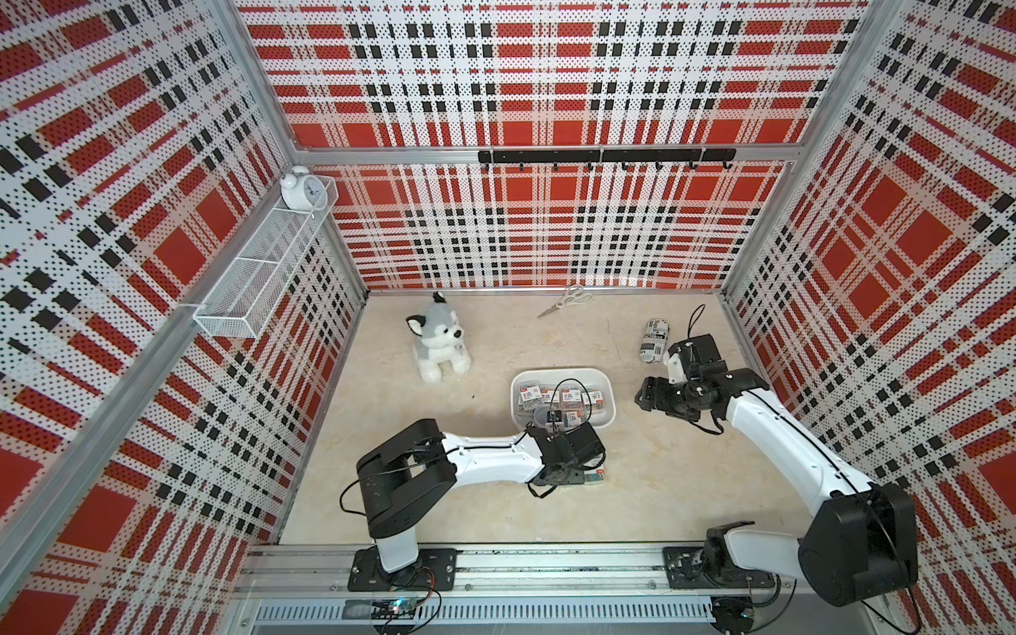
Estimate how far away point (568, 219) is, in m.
1.105
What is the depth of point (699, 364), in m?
0.664
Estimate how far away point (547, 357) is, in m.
1.083
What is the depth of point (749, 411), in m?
0.542
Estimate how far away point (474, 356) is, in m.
1.075
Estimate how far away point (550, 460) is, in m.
0.603
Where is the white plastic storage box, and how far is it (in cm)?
(583, 396), 96.9 cm
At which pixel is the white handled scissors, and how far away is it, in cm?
(574, 293), 122.6 cm
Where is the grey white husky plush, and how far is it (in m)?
(438, 343), 0.917 m
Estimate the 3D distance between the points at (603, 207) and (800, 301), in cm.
54.9
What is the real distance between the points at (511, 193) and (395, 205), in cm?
31.6
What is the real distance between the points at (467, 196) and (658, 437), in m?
0.779
